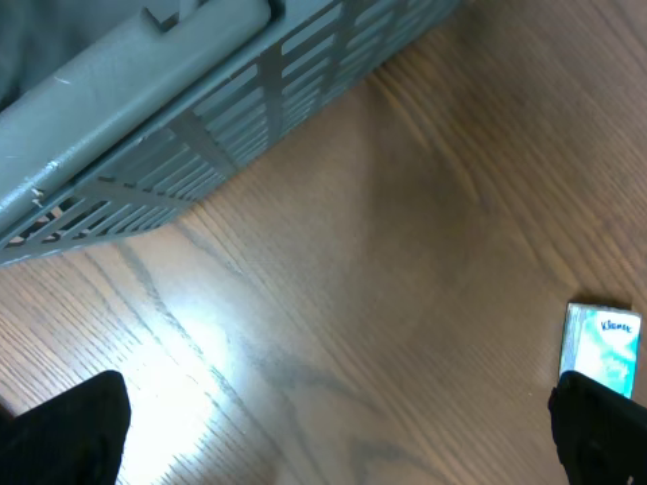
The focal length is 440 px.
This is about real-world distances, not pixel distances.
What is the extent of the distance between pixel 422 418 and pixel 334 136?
0.798 ft

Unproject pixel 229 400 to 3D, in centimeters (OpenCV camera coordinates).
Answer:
(-7.4, 12.6, 35.0)

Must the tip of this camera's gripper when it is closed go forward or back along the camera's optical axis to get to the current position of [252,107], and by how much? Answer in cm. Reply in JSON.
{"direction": "forward", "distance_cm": 9.6}

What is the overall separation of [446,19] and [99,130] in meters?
0.34

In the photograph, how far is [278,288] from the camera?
354mm

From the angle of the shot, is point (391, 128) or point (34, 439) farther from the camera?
point (391, 128)

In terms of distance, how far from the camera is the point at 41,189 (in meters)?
0.11

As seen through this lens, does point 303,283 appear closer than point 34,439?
No

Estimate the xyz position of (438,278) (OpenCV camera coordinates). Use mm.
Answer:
(96, 30, 362)

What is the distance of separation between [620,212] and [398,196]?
0.653 ft

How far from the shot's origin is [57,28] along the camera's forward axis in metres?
0.34

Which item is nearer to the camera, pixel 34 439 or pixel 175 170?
pixel 34 439

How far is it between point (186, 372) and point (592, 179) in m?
0.38

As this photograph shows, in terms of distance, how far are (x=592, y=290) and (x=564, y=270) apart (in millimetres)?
31

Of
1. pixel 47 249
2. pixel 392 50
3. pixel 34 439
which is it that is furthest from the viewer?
pixel 392 50

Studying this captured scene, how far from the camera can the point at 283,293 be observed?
0.35 m

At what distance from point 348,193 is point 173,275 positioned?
0.507 feet

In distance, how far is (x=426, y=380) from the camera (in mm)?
359

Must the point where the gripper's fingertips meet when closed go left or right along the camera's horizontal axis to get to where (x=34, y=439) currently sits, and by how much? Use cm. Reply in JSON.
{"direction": "left", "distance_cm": 5.0}

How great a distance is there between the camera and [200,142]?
0.19 metres

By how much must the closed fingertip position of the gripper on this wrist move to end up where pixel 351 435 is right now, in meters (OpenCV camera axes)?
(0.021, 0.124, 0.260)

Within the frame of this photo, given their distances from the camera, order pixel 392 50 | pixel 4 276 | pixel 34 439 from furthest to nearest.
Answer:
pixel 4 276
pixel 392 50
pixel 34 439

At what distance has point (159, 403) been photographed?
0.35 meters

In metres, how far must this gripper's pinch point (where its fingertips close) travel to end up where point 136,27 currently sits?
0.10

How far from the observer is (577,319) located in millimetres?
349

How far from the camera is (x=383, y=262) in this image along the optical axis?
35.9 centimetres

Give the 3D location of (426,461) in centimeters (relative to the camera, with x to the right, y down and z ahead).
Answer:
(8.6, 18.1, 35.8)
